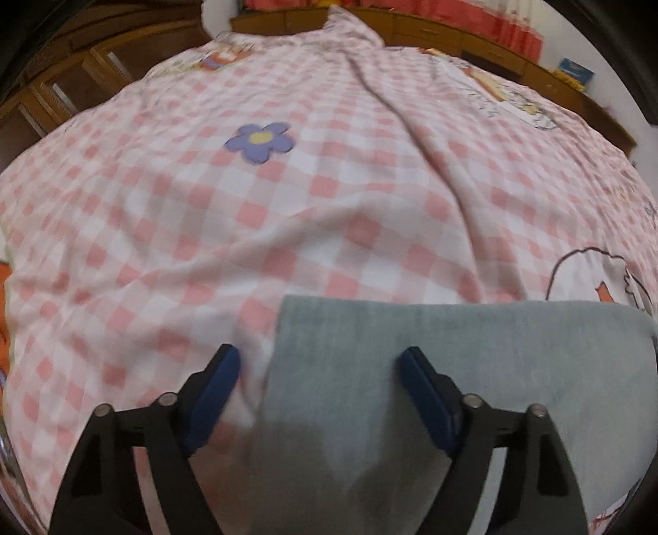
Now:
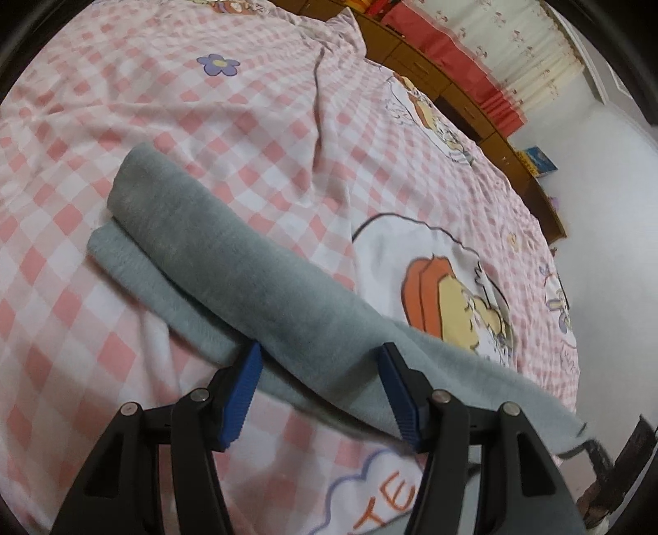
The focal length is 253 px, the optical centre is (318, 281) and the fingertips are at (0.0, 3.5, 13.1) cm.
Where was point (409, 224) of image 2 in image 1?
[569, 265]
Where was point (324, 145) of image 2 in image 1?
[471, 215]
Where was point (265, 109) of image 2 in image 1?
[375, 192]
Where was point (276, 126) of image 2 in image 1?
[407, 219]
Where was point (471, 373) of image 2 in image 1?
out of view
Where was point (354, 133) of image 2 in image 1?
[480, 167]
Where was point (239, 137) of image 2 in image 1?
[362, 256]
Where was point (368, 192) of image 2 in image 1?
[530, 251]
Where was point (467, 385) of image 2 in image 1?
out of view
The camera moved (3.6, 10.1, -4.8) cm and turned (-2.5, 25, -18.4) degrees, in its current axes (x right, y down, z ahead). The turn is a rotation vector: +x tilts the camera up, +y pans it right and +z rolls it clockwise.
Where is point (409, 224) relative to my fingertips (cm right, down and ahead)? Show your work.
In image 1: (569, 265)
Lens distortion: too large to triangulate
Depth by eye ≈ 26.2 cm
Right of the camera ≈ 10.1 cm
Down from the camera ≈ -6.2 cm
Offset = (right, down, depth) − fingertips = (10.1, -6.2, 26.2) − (0.0, 3.5, 13.1) = (10.1, -9.7, 13.1) cm
Is that point where the fingertips would close? no
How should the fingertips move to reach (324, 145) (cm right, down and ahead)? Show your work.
In image 1: (471, 215)
Lens distortion: too large to triangulate
Depth by eye ≈ 21.4 cm
Right of the camera ≈ 0.6 cm
Down from the camera ≈ -12.7 cm
Offset = (right, down, depth) − fingertips = (0.6, -12.7, 21.4) − (0.0, 3.5, 13.1) = (0.6, -16.2, 8.3) cm
Is that point where the fingertips would close? no
